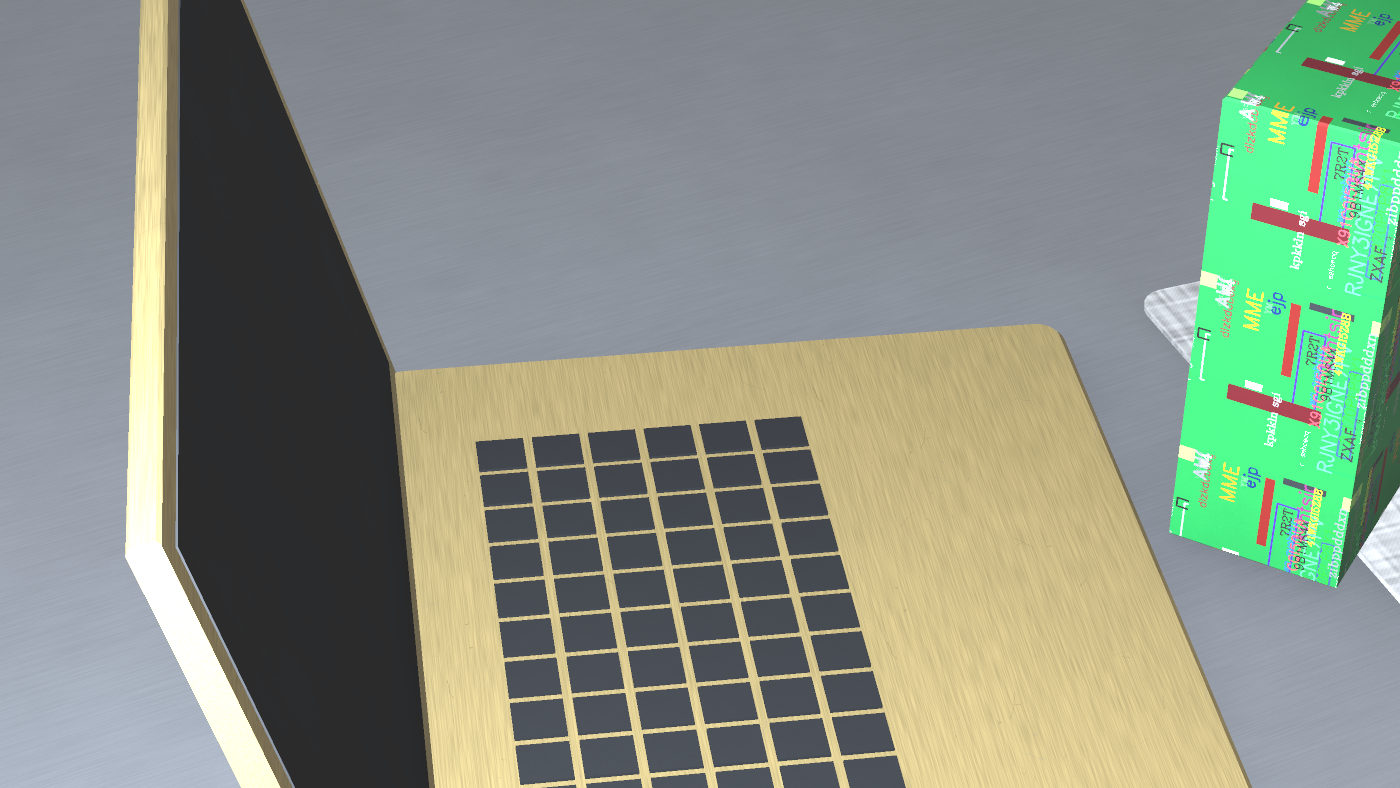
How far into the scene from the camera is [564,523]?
3.177 ft

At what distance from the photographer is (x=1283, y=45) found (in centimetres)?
91.2

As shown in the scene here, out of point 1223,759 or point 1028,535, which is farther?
point 1028,535

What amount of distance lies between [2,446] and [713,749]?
0.965ft

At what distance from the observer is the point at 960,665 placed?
0.914 metres

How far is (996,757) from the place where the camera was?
88.0 cm

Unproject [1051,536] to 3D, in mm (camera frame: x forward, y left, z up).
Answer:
(966, -114, -46)

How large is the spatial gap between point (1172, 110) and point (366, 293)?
13.50 inches

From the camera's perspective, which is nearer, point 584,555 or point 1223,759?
point 1223,759

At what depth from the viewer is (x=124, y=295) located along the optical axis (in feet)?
3.602

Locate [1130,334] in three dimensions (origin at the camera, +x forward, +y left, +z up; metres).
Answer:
(1.081, -0.156, 0.022)

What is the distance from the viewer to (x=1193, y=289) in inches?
43.37

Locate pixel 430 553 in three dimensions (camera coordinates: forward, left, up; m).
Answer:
(0.957, 0.086, -0.051)

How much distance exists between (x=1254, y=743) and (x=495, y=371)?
297 millimetres

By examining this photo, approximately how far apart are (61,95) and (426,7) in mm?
162

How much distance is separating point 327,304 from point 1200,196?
0.387 metres

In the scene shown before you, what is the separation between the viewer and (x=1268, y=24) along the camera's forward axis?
1.271 m

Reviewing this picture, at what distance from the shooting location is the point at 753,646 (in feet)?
3.015

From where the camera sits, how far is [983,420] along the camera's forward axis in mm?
1017

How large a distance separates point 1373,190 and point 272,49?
21.09 inches
